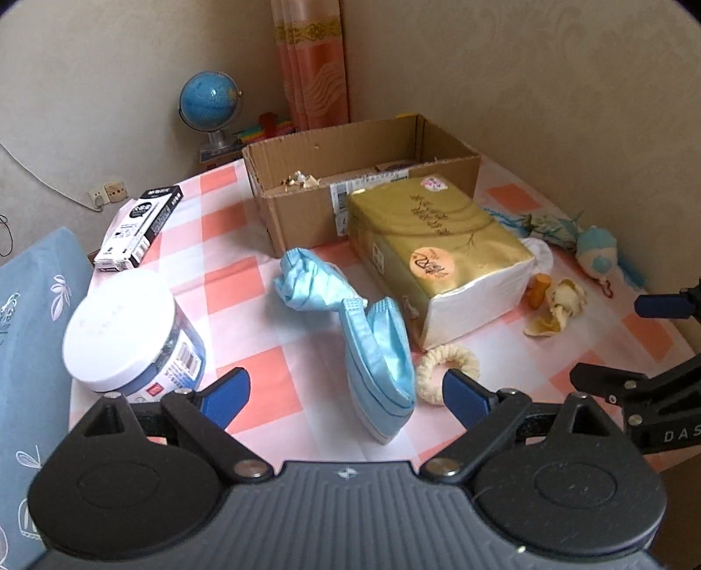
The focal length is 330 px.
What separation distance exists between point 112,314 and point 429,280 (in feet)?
0.696

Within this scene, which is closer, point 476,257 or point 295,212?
point 476,257

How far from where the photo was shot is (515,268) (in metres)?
0.200

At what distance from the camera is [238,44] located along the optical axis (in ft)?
2.833

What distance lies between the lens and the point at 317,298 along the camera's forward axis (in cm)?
20.6

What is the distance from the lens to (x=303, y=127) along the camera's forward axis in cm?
84.3

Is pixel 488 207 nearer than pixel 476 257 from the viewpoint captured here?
No

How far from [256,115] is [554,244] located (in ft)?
3.838

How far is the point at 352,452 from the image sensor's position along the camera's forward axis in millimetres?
184

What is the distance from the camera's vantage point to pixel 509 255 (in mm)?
204

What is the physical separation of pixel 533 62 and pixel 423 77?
263mm

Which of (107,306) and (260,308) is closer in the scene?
(107,306)

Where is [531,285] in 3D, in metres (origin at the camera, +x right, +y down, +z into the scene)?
(0.152, -0.008, 0.239)

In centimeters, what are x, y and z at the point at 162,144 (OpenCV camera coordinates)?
(-70.4, -57.3, 100.6)

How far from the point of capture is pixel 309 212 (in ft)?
0.900

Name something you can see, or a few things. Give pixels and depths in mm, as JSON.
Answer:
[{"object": "checked tablecloth", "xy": [263, 386], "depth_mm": 220}]

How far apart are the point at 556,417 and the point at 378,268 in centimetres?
19.2

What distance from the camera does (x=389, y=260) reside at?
0.227m
